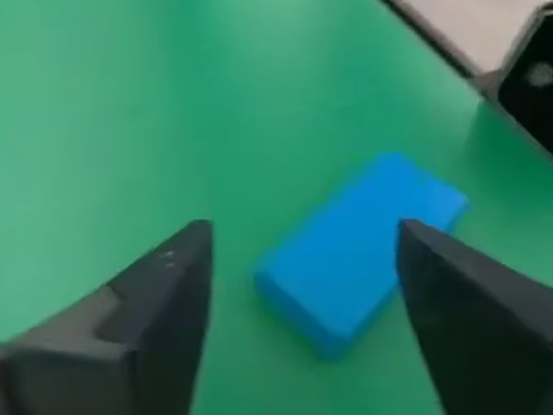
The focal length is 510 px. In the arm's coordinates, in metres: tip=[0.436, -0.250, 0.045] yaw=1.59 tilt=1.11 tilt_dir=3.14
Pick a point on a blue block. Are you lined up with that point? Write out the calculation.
Blue block: at (326, 280)
Where the gripper would land if lowered vertically: (290, 309)
Error right in the picture ≈ 0.010 m
Error up in the picture ≈ 0.007 m
Picture right, in the arm's axes = (cos(yaw), sin(yaw)) = (cos(1.59), sin(1.59)) = (-0.019, 1.000)
Picture up, in the arm's axes = (-sin(yaw), cos(yaw)) = (-1.000, -0.019)
Move = error right × picture right + error up × picture up = 0.010 × (-0.019, 1.000) + 0.007 × (-1.000, -0.019) = (-0.007, 0.010) m
Target = tip + move = (0.436, -0.250) + (-0.007, 0.010) = (0.429, -0.240) m
Length of the move = √((-0.007)² + 0.010²) = 0.012 m
Lined up (within 0.02 m)? 0.012 < 0.02, so yes
